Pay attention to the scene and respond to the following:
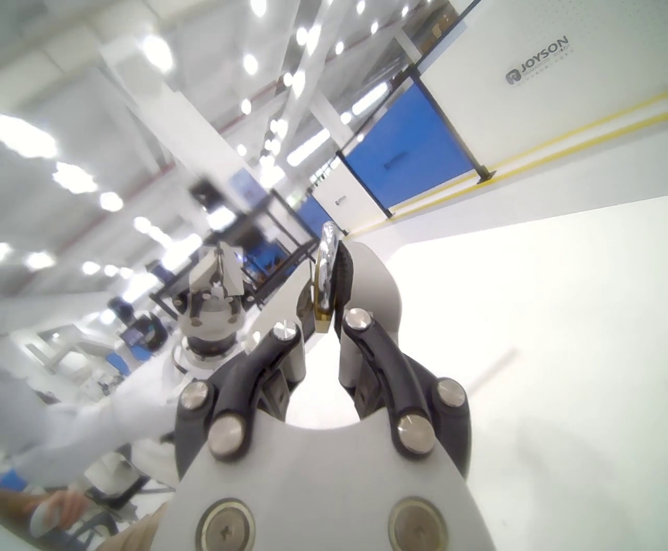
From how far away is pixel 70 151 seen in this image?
246.2cm

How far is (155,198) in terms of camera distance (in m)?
4.068

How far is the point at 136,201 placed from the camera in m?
3.868

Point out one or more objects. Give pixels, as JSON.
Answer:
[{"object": "brass lock", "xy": [324, 260]}]

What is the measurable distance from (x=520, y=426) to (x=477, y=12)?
2322 millimetres

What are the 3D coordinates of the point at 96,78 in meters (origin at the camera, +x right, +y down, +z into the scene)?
(-2.085, -1.697, 2.067)

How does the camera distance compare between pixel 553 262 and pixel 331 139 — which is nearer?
pixel 553 262

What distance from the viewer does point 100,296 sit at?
4666 mm

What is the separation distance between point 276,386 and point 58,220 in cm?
457.3

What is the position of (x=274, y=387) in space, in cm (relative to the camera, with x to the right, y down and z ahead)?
(-1.7, 3.9, 8.0)

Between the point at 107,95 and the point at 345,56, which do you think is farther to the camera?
the point at 345,56

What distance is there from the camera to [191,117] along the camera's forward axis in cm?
242.8

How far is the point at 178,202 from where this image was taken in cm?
440.6

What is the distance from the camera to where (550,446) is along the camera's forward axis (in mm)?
195

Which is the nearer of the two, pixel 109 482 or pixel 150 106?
pixel 109 482

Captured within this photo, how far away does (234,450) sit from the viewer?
2.39 inches

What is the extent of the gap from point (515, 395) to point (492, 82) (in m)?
2.314

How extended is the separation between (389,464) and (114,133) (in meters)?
3.932
